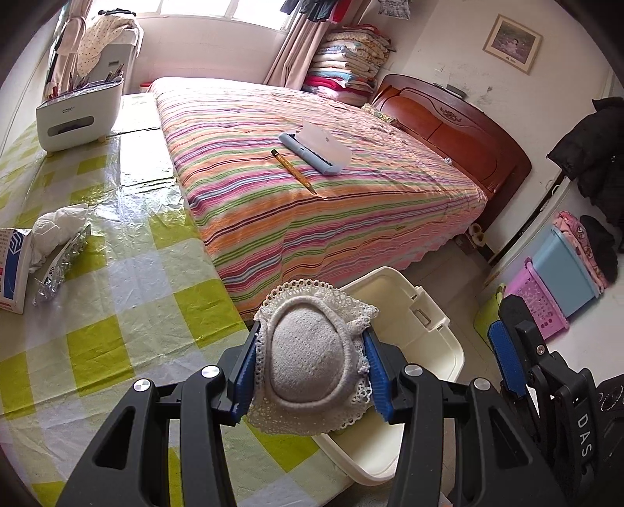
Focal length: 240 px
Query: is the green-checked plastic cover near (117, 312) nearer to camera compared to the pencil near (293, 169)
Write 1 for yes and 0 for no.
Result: 1
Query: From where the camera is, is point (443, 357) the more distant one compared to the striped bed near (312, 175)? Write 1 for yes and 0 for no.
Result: 0
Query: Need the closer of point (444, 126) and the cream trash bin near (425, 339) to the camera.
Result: the cream trash bin near (425, 339)
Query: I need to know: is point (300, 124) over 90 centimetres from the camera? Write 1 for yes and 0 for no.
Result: 0
